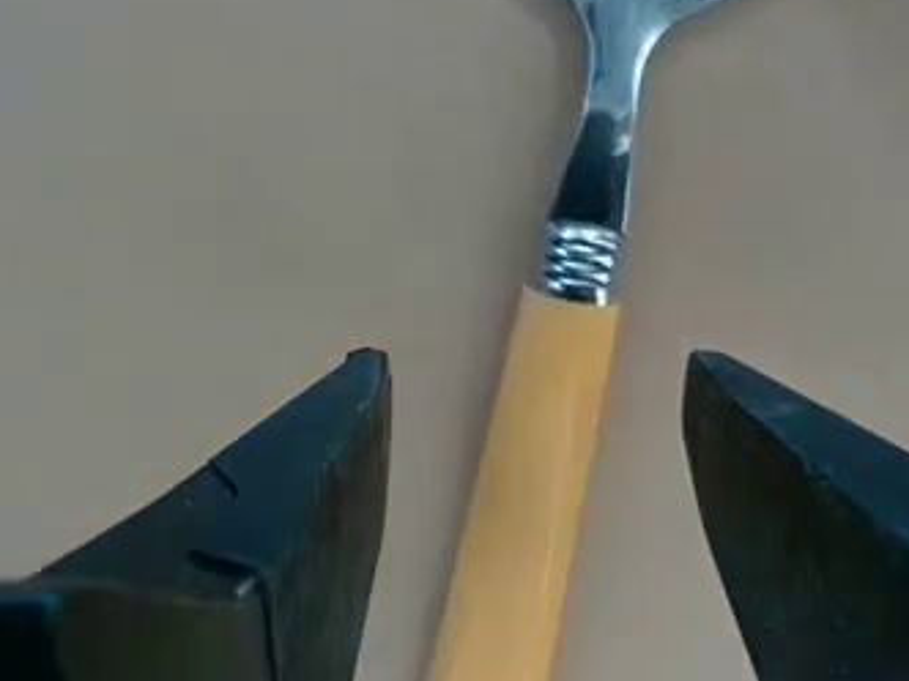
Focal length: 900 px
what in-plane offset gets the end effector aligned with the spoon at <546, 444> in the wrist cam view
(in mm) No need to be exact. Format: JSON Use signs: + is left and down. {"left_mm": 1, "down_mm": 12}
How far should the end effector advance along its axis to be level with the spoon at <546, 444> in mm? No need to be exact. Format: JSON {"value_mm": 10}
